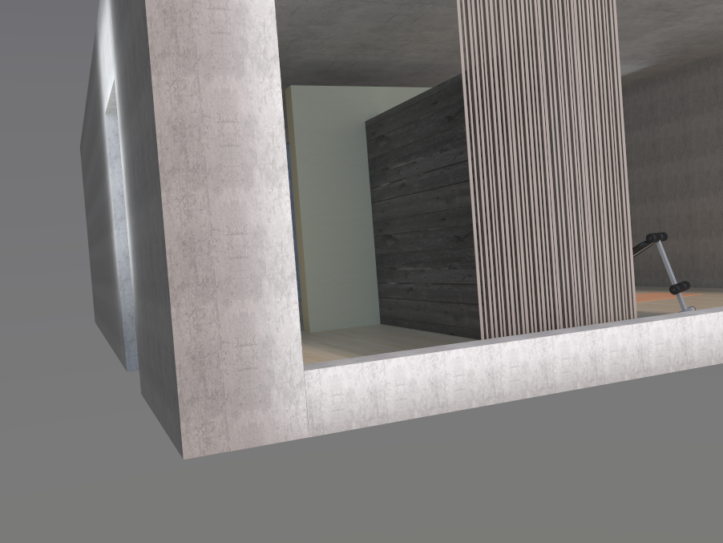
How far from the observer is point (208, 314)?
3116 millimetres

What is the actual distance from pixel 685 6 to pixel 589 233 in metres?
3.50

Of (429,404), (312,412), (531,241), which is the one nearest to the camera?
(312,412)

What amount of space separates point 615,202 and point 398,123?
2.93 metres

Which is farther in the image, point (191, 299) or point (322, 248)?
point (322, 248)

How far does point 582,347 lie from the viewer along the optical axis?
12.9ft

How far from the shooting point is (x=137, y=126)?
3.66 meters

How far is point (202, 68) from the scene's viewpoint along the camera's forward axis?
10.2 feet

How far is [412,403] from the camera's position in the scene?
351 cm

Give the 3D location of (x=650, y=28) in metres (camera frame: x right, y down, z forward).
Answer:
(2.86, -2.41, 7.09)

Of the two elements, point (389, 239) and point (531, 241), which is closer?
point (531, 241)

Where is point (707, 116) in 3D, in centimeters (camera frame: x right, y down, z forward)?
(418, -187, 866)

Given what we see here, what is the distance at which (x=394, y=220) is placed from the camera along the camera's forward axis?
7034 mm

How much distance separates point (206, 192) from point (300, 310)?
278 inches

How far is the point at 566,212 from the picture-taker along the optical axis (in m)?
4.15

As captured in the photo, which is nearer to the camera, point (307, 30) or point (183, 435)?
point (183, 435)

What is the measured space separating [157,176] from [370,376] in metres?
1.35

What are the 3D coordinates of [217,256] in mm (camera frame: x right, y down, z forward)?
(-636, -67, 3132)

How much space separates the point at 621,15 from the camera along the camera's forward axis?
6.58 meters

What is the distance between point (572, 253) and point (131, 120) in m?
2.62

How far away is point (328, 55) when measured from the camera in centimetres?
712

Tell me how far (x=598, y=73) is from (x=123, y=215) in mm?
3749

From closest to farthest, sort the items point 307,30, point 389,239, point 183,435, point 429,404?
point 183,435 → point 429,404 → point 307,30 → point 389,239
